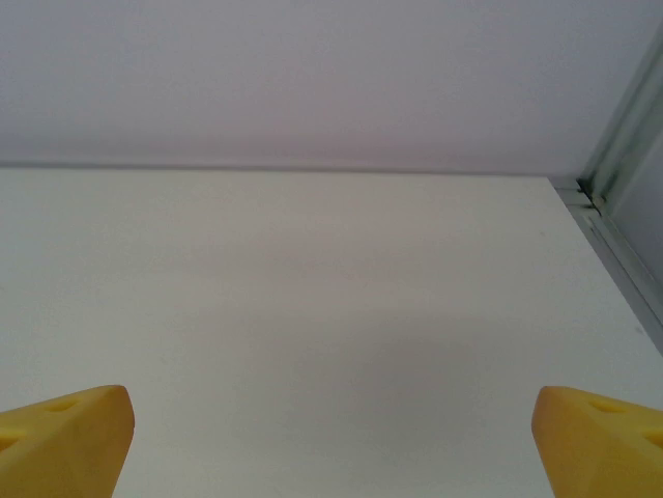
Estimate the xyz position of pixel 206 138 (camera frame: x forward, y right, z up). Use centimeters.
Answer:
(46.7, -14.7, 12.7)

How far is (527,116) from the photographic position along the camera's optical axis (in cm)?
44.1

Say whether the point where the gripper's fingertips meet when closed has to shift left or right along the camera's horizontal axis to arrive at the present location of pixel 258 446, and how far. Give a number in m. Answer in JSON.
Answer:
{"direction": "left", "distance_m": 0.046}

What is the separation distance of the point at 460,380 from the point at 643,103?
36.1 cm

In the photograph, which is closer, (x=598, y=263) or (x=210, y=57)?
(x=598, y=263)

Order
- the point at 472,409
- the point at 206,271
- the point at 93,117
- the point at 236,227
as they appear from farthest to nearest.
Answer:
1. the point at 93,117
2. the point at 236,227
3. the point at 206,271
4. the point at 472,409

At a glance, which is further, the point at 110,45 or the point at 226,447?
the point at 110,45

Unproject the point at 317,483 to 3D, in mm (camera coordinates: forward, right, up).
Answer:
(226, -9, -132)

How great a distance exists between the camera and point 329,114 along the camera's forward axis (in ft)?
1.456

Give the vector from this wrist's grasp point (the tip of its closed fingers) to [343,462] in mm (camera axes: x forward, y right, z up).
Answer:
(141, 5, -89)

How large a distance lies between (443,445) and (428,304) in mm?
108

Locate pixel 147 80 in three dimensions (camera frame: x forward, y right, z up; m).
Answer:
(0.419, -0.194, 0.175)

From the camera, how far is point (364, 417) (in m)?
0.254

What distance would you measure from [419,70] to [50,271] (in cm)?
39.0

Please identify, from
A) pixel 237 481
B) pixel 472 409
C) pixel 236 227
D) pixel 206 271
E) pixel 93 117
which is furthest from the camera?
pixel 93 117

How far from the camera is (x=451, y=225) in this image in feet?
1.276

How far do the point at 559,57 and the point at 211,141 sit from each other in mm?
378

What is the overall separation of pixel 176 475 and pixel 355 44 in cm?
38.2

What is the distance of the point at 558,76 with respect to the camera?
40.9cm

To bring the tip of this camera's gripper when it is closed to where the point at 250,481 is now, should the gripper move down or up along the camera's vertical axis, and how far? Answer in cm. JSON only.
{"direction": "down", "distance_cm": 9.6}

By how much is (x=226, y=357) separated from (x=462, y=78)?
35.0 cm

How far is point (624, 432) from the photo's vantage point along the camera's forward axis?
0.069 meters

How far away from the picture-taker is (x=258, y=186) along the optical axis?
433 mm

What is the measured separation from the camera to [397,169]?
0.494 meters

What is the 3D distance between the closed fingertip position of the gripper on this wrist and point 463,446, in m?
0.186

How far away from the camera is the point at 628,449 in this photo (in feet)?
0.217

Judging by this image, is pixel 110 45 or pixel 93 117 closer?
pixel 110 45
